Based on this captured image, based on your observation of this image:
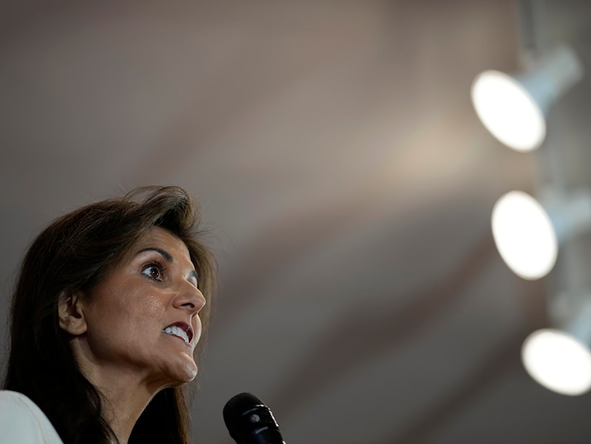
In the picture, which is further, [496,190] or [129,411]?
[496,190]

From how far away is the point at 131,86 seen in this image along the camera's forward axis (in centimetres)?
491

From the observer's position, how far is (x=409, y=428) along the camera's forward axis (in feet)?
24.6

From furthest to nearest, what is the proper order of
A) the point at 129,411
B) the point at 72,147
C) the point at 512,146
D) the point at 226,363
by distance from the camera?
the point at 226,363
the point at 72,147
the point at 512,146
the point at 129,411

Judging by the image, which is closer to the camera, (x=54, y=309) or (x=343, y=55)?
(x=54, y=309)

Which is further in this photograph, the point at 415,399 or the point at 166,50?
the point at 415,399

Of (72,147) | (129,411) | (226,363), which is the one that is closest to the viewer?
(129,411)

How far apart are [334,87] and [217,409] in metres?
2.59

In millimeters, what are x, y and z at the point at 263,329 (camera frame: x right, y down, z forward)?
(-122, 411, 6556)

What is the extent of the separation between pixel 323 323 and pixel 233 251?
74 centimetres

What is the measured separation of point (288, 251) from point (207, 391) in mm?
1272

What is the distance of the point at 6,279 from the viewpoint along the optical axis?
5.77 meters

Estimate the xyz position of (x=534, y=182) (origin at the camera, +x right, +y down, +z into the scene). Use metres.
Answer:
(0.78, -0.13, 5.63)

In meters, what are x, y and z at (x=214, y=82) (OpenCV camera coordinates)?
(-0.23, -0.40, 4.92)

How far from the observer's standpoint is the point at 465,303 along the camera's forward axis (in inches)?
256

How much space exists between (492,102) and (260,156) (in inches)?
48.0

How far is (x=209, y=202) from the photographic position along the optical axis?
18.4 feet

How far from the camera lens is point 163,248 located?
3119 millimetres

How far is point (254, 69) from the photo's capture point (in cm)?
490

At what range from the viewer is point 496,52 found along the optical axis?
500cm

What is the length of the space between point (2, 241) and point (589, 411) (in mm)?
3008

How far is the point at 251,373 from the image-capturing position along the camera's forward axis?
6.91 meters

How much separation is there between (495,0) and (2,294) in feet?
7.18
